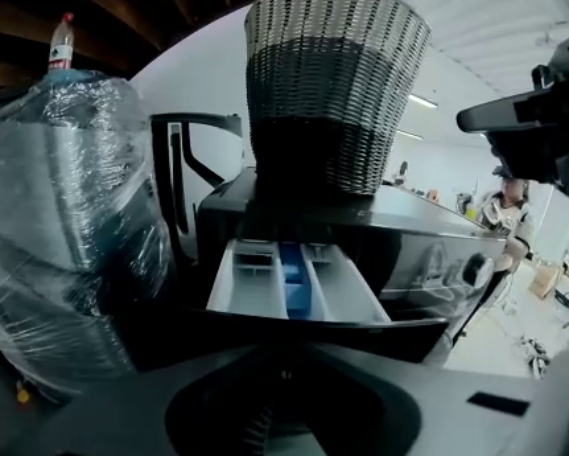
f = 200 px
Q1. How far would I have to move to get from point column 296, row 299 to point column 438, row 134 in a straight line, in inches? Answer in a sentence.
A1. The distance from point column 296, row 299 to point column 438, row 134 is 264.3 in.

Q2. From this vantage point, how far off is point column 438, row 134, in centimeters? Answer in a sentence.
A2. Point column 438, row 134 has a depth from the camera of 454.0 cm.

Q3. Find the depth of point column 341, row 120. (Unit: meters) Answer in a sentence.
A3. Along the camera's viewing axis, point column 341, row 120 is 0.345 m out.

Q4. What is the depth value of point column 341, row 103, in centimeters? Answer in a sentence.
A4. Along the camera's viewing axis, point column 341, row 103 is 33.2 cm out.

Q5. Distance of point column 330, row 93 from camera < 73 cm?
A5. yes

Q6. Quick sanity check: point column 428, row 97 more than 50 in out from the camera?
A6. yes

